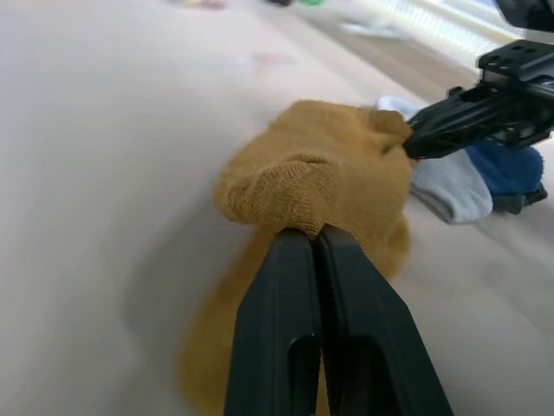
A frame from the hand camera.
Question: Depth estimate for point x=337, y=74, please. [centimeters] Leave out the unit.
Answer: 42.9

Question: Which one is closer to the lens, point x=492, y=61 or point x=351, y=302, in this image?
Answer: point x=351, y=302

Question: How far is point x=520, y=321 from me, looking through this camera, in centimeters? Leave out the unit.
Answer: 19.1

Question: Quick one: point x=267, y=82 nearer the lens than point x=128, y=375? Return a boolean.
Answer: false

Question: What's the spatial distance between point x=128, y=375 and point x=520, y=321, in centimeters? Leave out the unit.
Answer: 20.5

